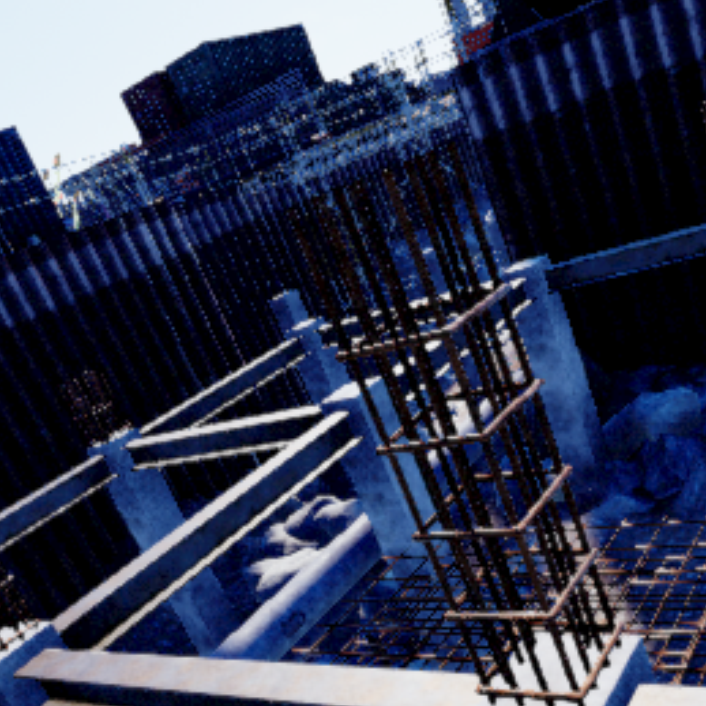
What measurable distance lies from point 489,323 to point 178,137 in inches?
1470

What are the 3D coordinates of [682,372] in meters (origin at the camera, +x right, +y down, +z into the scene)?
(5.95, 0.40, 15.39)

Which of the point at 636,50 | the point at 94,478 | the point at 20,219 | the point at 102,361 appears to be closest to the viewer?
the point at 94,478

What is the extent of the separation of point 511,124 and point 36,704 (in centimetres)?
1263

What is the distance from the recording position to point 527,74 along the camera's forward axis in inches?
614

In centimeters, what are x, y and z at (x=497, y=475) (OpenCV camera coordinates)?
(54, 47, 316)

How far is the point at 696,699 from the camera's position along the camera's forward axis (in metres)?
3.37

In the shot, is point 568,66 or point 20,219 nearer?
point 568,66

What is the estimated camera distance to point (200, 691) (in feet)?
17.0

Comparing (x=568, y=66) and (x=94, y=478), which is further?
(x=568, y=66)

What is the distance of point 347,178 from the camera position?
33.1 meters

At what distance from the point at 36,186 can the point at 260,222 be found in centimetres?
864

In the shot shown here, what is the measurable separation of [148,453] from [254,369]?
134 inches

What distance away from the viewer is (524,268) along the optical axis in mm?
14020

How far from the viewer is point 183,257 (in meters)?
21.5

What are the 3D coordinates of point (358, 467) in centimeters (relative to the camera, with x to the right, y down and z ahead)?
(9, 146, 1062)

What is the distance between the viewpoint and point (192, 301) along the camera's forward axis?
840 inches

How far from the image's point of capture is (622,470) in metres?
14.5

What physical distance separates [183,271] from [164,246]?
0.70 metres

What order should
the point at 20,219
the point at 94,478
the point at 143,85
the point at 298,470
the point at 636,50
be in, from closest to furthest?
the point at 298,470 → the point at 94,478 → the point at 636,50 → the point at 20,219 → the point at 143,85

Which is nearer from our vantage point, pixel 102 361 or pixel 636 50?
pixel 636 50

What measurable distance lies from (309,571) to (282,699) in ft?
24.9

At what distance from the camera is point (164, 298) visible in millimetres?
20854
